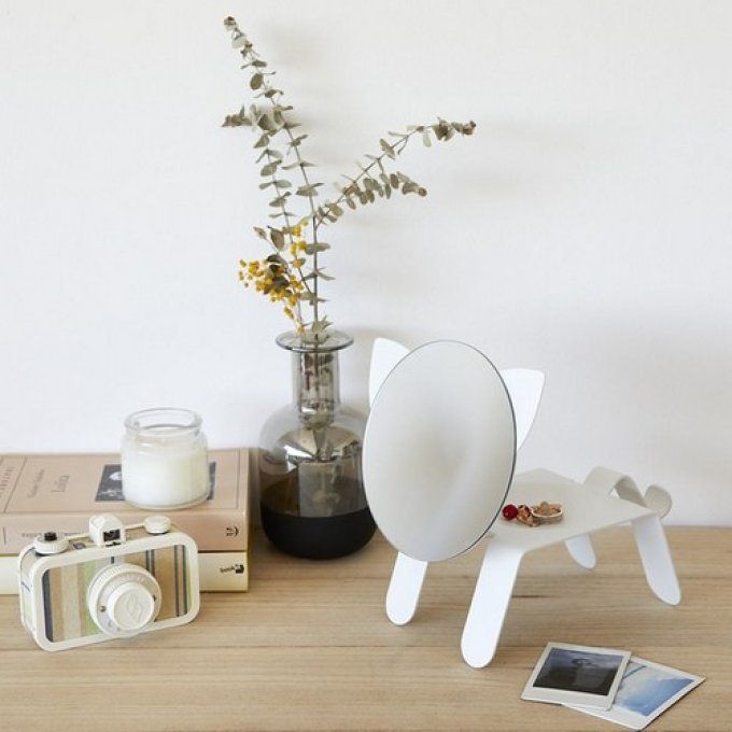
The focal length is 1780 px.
Measured from the camera, the cat ear shape @ (523,397) is 1.17 m away.
A straight line from the smoked glass vase @ (314,460) to the white metal stand @ (524,538) would be 0.18 m long.
The estimated depth of the smoked glass vase @ (314,460) from the camera is 1.25 m.
The vector from the cat ear shape @ (523,397) to the retro film camera @ (107,582) has a length of 0.29 m.
The estimated depth of the white metal stand @ (524,538) from the camera is 1.15 m.
